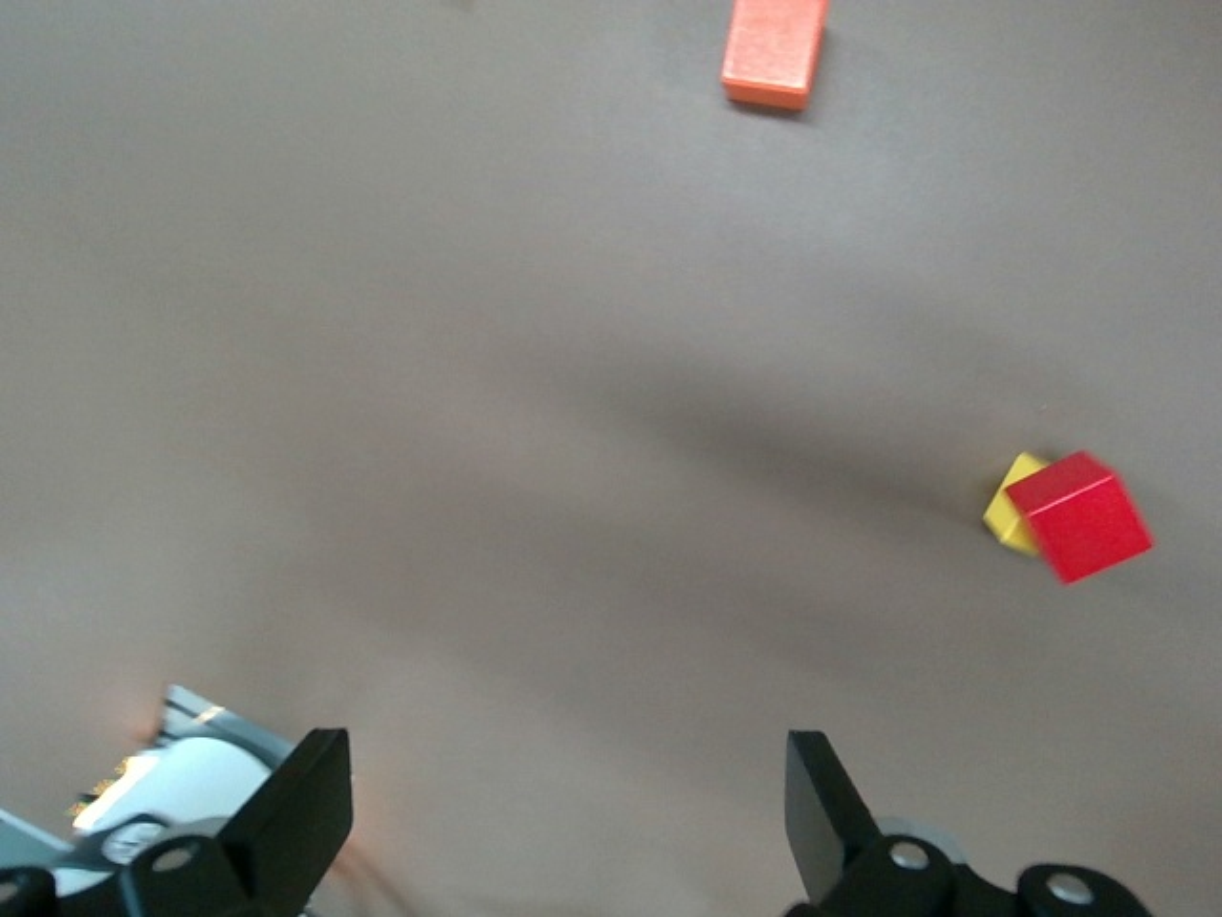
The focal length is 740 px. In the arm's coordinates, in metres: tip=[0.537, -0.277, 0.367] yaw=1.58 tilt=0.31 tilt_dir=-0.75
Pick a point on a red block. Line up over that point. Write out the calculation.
Red block: pixel (1075, 505)
Spot straight below the gripper: (717, 393)
Offset right in the image ≈ 0.200 m
Offset up in the image ≈ -0.034 m
Image right, in the arm's axes = (cos(yaw), sin(yaw)) = (cos(1.58), sin(1.58)) = (-0.009, 1.000)
Image up, in the arm's axes = (-sin(yaw), cos(yaw)) = (-1.000, -0.009)
Move = offset right × image right + offset up × image up = 0.200 × (-0.009, 1.000) + (-0.034) × (-1.000, -0.009) = (0.032, 0.200) m
New position = tip + move = (0.537, -0.277) + (0.032, 0.200) = (0.569, -0.077) m
Length of the move = √(0.032² + 0.200²) = 0.203 m
Lined up before the move (within 0.02 m)? 0.203 ≥ 0.02, so no
